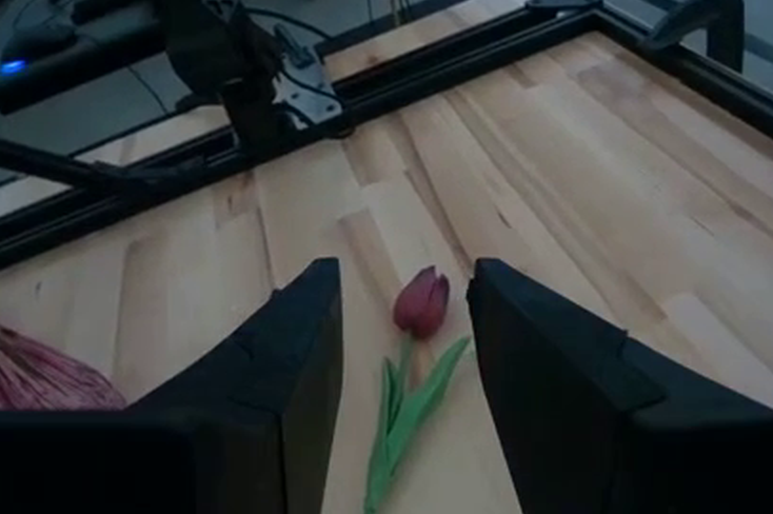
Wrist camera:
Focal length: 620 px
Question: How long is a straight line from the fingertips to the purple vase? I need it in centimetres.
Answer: 35.0 cm

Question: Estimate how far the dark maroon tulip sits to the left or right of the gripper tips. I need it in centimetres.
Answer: 3.0 cm right

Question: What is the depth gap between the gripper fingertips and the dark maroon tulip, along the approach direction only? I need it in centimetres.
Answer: 24.7 cm

